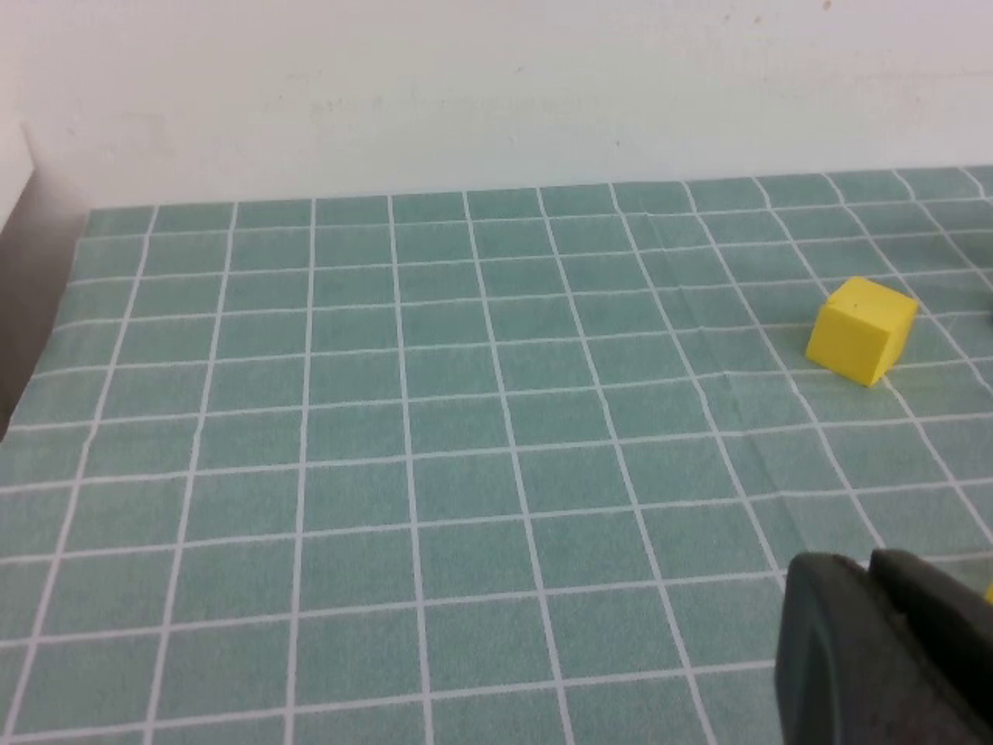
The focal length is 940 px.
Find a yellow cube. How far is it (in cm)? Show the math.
Pixel: (863, 322)
Endpoints: (841, 375), (881, 285)
Span in the image = sqrt((881 - 841)**2 + (375 - 285)**2) = 98 px
Real span ~ 4.8 cm
Distance = focal length * real span / span in the image = 940 * 4.8 / 98 = 46.0 cm
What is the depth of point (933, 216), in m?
0.605
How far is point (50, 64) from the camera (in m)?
0.541
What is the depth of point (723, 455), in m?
0.434
